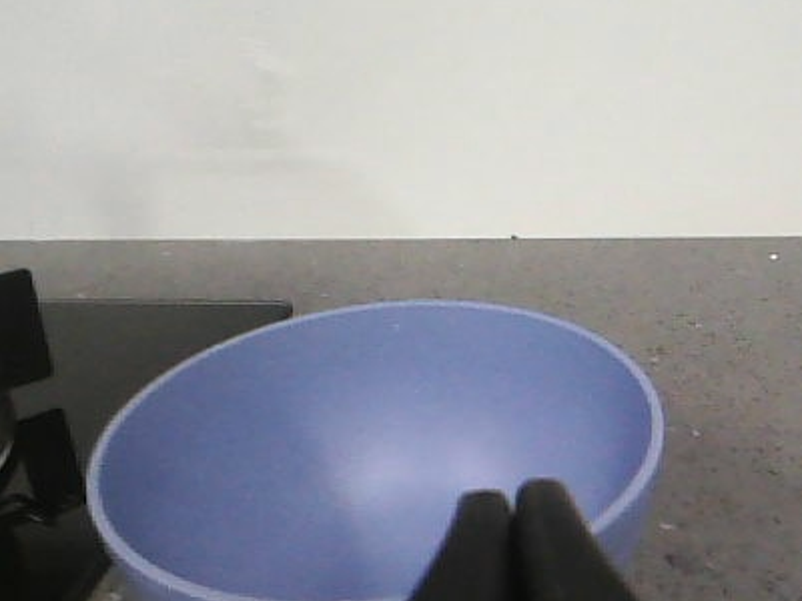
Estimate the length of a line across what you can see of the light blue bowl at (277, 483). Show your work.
Real span ≈ 14.7 cm
Edge pixels: (133, 592), (625, 356)
Apparent span = √((625 - 133)² + (592 - 356)²) = 546 px
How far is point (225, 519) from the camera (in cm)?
29.4
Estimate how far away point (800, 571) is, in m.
0.311
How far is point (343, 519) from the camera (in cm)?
32.2
